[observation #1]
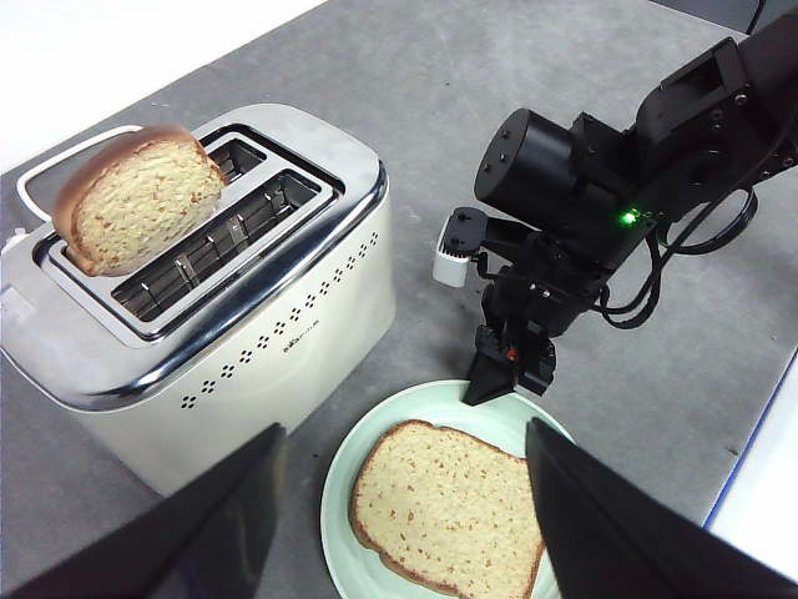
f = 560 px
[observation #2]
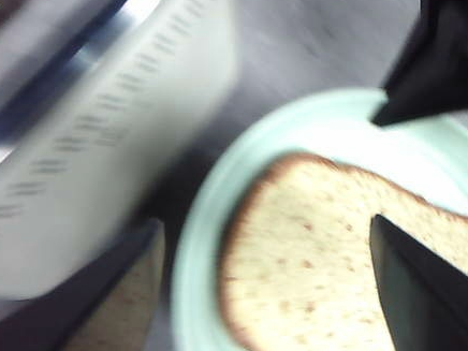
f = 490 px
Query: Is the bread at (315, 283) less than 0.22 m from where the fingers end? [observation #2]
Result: Yes
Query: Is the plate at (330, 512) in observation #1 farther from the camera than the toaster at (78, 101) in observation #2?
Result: Yes
